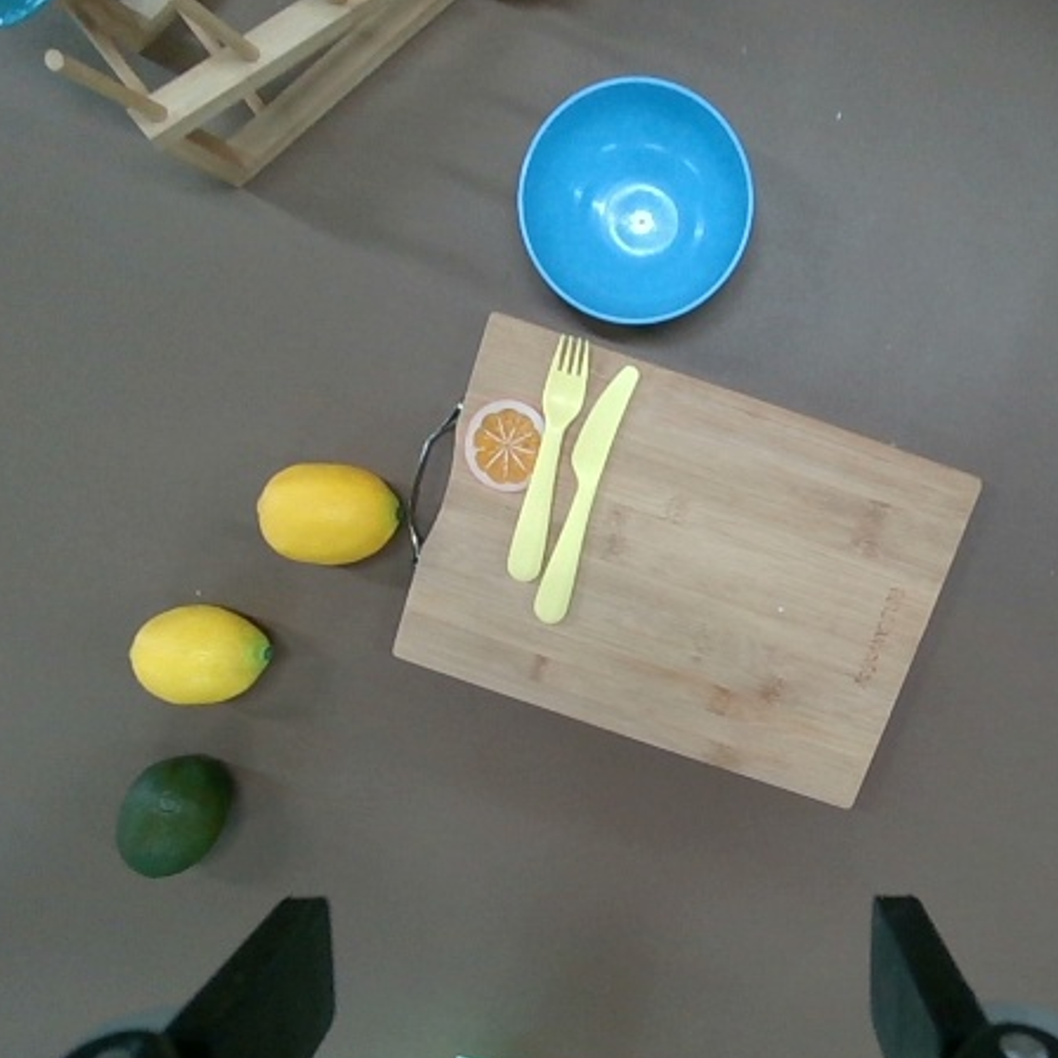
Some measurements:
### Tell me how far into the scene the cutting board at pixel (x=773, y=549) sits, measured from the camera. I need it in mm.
592mm.

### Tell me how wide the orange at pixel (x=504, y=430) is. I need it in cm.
4.6cm.

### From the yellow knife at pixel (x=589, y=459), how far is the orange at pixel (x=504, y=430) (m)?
0.057m.

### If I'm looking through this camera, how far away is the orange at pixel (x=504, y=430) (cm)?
58.4cm.

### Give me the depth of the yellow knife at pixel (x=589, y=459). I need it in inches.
23.0in.

